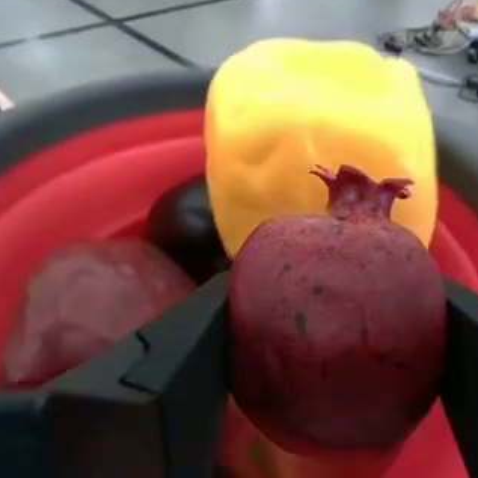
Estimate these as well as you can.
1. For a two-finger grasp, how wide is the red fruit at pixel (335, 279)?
~3.9 cm
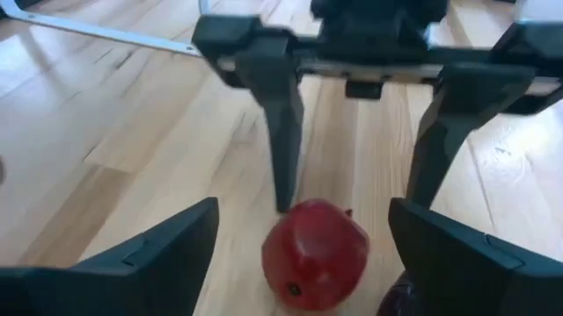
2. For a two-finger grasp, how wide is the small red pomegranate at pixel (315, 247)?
~4.4 cm
